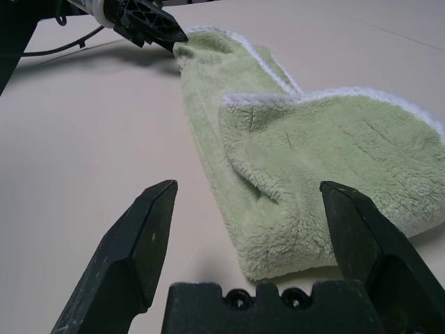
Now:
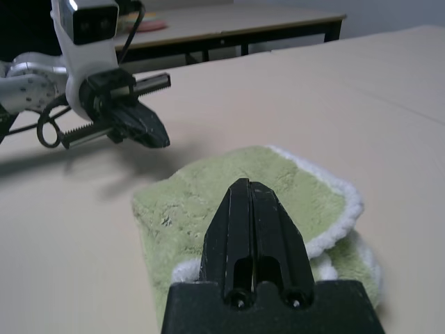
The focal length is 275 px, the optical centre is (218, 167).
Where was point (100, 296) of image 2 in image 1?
hidden
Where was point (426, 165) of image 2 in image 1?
out of view
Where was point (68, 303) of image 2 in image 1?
[126, 197]
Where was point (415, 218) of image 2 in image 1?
out of view
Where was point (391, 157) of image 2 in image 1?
[429, 96]
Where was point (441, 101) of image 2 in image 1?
out of view
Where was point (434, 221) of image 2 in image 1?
out of view
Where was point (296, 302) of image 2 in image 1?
on the gripper
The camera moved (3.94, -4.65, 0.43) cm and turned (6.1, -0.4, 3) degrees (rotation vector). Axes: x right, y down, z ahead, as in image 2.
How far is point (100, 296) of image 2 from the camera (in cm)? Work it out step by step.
Match in image 1: hidden, so can't triangulate
Depth ≈ 18.3 cm
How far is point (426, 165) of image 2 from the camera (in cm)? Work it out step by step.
Match in image 1: out of view, so can't triangulate
Depth ≈ 28.3 cm
